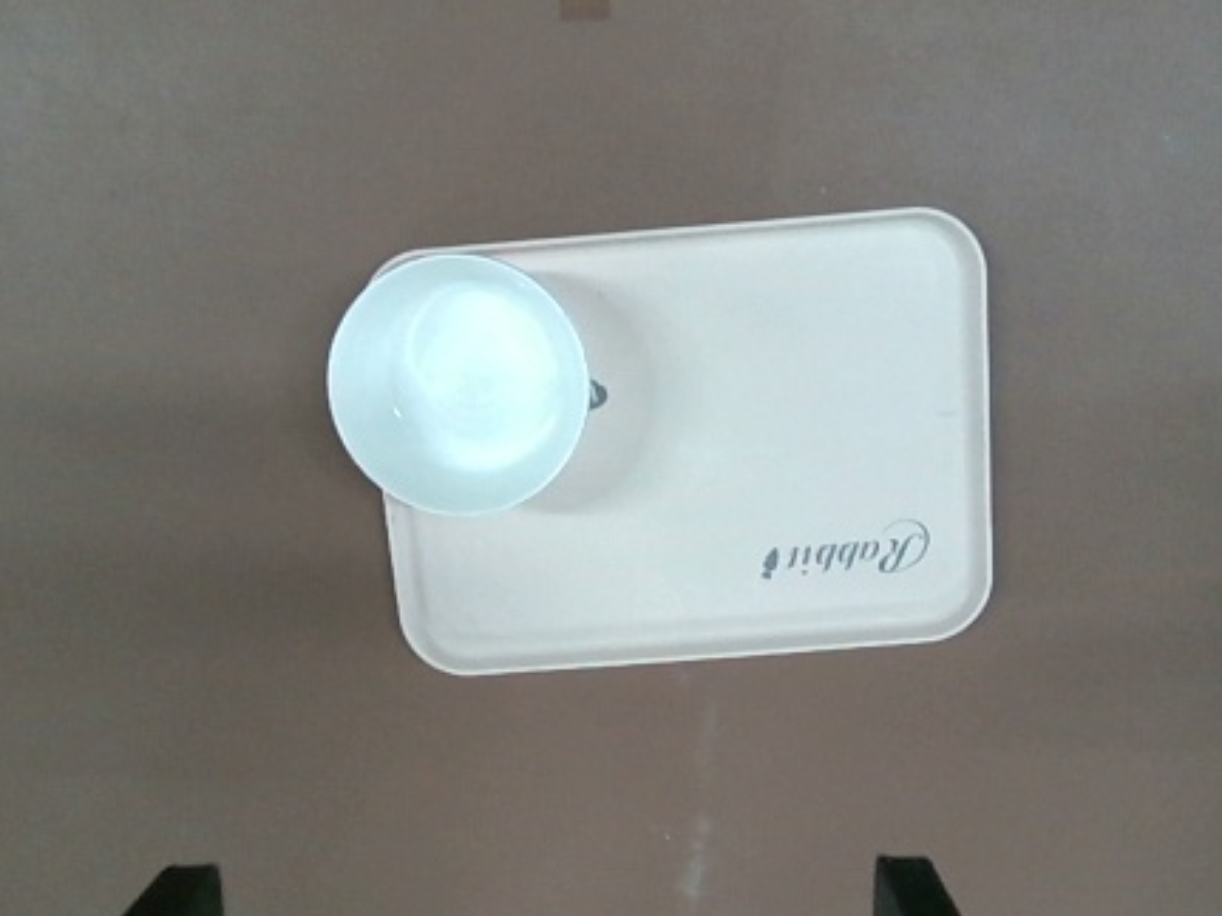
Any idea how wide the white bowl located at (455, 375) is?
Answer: Roughly 11.6 centimetres.
